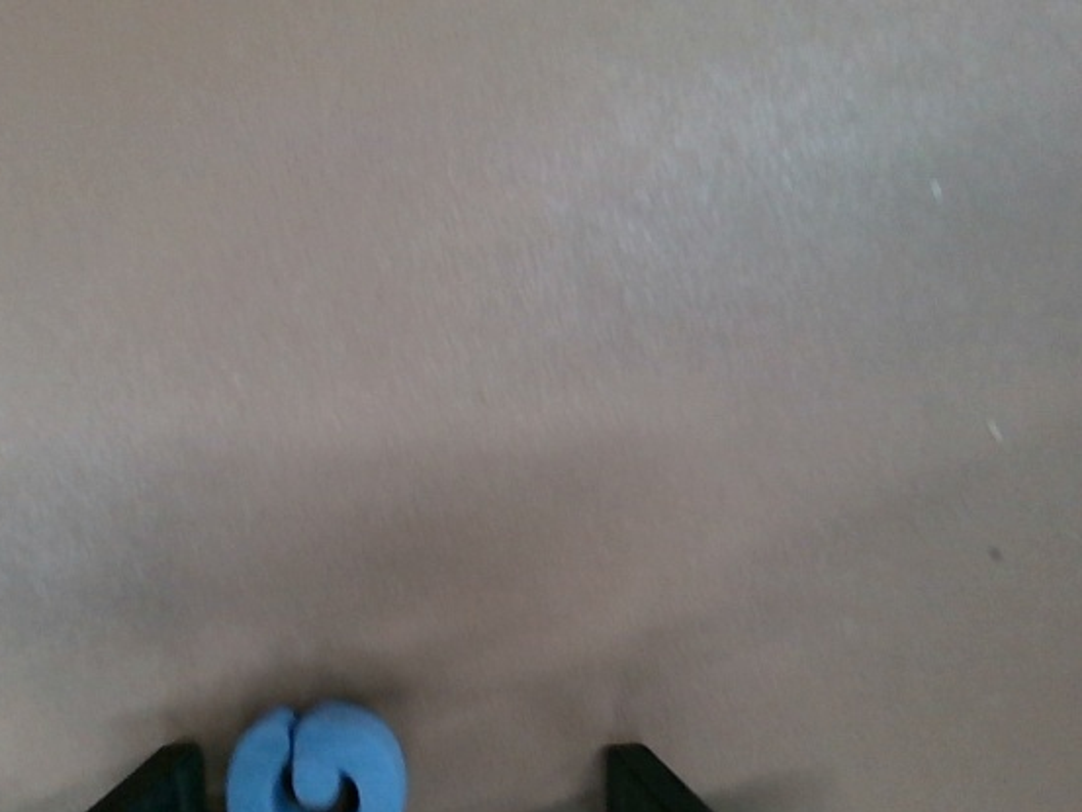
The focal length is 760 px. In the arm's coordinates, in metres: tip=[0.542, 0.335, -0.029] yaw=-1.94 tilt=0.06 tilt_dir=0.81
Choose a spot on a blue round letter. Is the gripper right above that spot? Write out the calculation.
Blue round letter: pixel (315, 795)
Where the gripper would land: (410, 748)
Error right in the image: about -0.012 m
Error up in the image: about 0.007 m (measured in the arm's xy plane; from this camera angle, the point appears below the landing spot)
Image right, in the arm's axes = (cos(yaw), sin(yaw)) = (cos(-1.94), sin(-1.94)) = (-0.361, -0.933)
Image up, in the arm's axes = (-sin(yaw), cos(yaw)) = (0.933, -0.361)
Move = error right * image right + error up * image up = -0.012 * (-0.361, -0.933) + 0.007 * (0.933, -0.361) = (0.011, 0.009) m
Target = tip + move = (0.542, 0.335) + (0.011, 0.009) = (0.553, 0.344) m
Distance to move = sqrt(0.011^2 + 0.009^2) = 0.014 m
Lined up (within 0.02 m)? 0.014 < 0.02, so yes
